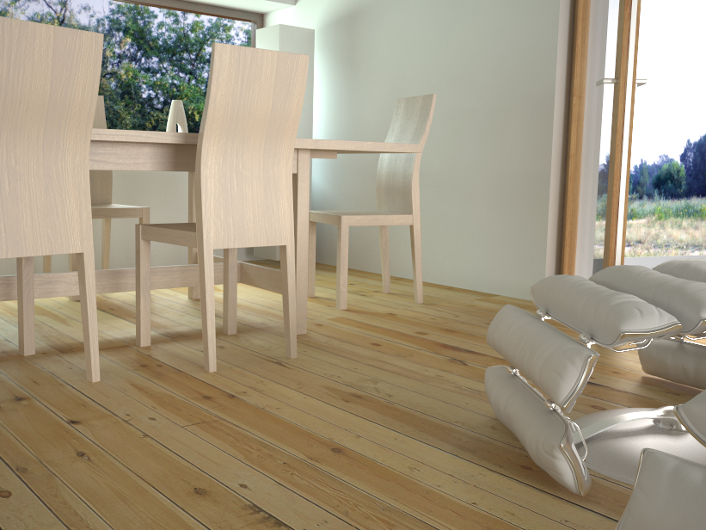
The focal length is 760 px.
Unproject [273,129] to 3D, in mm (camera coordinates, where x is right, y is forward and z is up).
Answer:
(-260, 2484, 444)

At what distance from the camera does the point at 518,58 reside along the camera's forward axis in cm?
391

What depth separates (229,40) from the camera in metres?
5.49

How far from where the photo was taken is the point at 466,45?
417 cm

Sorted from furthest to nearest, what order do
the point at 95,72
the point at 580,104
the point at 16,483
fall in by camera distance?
the point at 580,104 → the point at 95,72 → the point at 16,483

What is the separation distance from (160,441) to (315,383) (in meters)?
0.63

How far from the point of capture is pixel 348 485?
5.17ft

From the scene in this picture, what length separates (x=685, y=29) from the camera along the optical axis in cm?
2095

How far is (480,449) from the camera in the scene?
1.81 meters

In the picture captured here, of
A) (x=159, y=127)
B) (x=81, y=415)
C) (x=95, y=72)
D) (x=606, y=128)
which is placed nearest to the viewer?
(x=81, y=415)

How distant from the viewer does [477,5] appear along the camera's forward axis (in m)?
4.09

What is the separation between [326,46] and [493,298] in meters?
2.17

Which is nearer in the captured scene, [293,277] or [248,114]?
[248,114]

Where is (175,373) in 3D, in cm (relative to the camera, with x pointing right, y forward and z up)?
(-56, 237, -34)

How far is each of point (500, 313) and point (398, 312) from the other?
153cm

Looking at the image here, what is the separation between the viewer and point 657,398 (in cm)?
227

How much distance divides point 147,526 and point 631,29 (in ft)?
8.18

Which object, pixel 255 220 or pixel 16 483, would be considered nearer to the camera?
pixel 16 483

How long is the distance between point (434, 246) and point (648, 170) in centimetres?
1834

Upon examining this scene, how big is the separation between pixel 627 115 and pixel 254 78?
147 cm

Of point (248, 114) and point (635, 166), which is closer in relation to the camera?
point (248, 114)

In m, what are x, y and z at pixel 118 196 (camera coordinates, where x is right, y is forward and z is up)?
(-1.45, 4.64, 0.42)

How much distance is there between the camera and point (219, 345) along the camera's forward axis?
2766 mm
